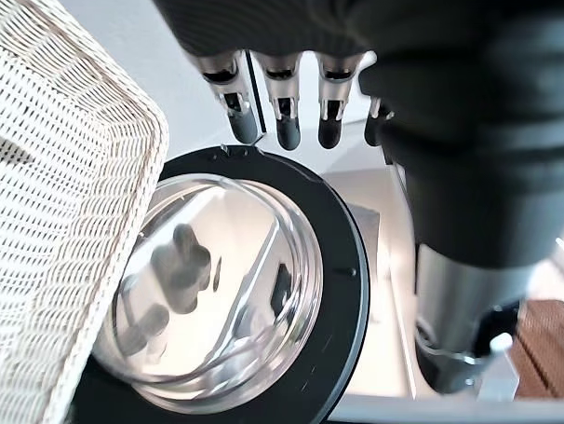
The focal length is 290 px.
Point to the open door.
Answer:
[259, 292]

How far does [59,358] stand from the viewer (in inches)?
10.53

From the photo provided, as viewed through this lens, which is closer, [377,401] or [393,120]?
[393,120]

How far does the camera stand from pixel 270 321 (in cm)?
32.0

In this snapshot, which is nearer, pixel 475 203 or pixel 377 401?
pixel 475 203

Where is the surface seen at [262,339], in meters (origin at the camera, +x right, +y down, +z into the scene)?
(-0.021, 0.139, 0.313)

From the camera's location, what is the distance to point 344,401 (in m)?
0.314

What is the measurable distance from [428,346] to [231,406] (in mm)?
292

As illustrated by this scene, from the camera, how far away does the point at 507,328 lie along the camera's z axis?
2.60 inches

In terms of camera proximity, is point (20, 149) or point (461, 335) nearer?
point (461, 335)

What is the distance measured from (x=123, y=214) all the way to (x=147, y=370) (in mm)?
166

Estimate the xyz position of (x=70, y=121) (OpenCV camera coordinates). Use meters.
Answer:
(-0.215, -0.091, 0.312)

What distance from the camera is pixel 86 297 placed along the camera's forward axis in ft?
0.942

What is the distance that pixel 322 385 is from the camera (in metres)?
0.291

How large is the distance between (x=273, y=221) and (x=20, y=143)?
0.250 metres

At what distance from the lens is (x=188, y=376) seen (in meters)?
0.299

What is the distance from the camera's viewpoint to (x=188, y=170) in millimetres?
454

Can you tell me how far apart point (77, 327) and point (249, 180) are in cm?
26.1
